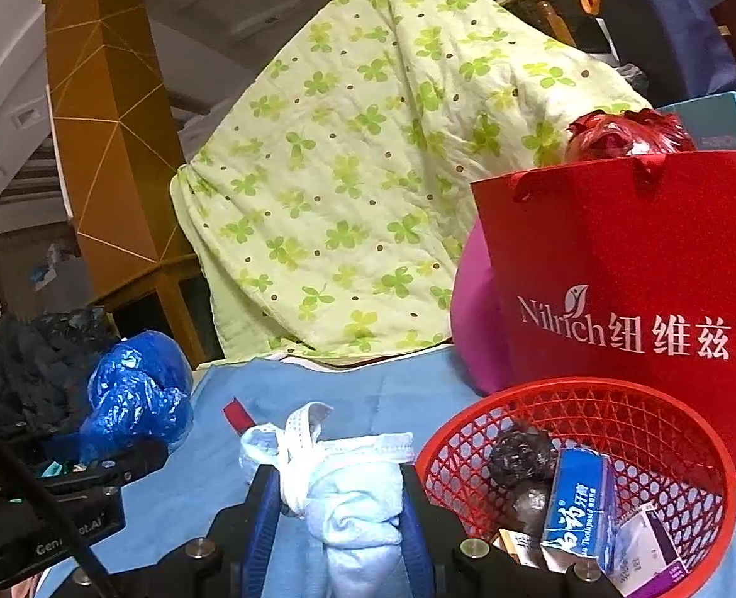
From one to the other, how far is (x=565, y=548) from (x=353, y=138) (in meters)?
1.217

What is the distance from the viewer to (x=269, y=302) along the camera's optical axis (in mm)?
1157

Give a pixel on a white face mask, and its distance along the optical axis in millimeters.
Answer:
(345,495), 104 millimeters

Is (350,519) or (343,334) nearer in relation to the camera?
(350,519)

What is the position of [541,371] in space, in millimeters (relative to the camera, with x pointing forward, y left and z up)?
(432, -213, -80)

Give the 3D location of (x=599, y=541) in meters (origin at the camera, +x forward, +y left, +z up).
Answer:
(0.174, -0.152, -0.141)

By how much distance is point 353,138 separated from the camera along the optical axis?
1181 millimetres

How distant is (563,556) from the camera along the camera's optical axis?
6.95 inches

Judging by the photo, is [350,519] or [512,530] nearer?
[350,519]

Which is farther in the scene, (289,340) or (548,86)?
(289,340)

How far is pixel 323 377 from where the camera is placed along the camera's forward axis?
923mm

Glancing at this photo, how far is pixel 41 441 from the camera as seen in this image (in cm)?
15.5

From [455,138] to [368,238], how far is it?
0.448m

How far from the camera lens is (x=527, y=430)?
12.20 inches

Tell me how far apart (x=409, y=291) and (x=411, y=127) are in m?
0.524

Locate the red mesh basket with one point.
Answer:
[703, 533]

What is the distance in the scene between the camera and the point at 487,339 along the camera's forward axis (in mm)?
584

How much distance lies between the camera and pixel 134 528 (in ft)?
1.460

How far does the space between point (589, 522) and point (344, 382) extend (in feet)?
2.287
